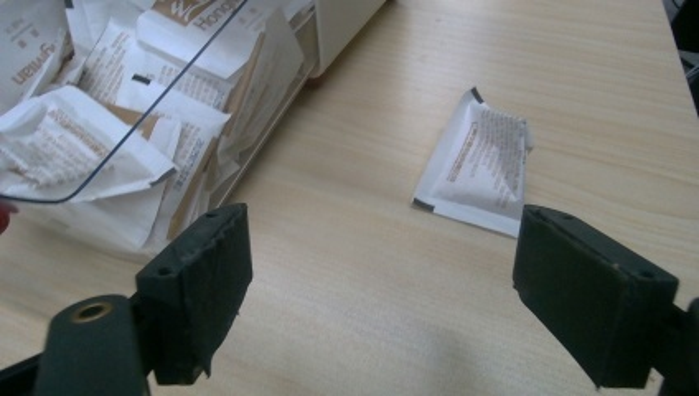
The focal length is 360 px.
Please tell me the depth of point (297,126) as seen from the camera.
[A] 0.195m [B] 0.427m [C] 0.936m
A
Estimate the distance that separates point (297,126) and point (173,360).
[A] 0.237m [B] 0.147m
B
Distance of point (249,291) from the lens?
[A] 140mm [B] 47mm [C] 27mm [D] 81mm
A
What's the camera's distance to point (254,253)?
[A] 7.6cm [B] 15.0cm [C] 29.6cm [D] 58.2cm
B
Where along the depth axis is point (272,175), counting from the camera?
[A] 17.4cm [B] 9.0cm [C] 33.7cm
A
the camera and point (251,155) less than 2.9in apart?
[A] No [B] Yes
A
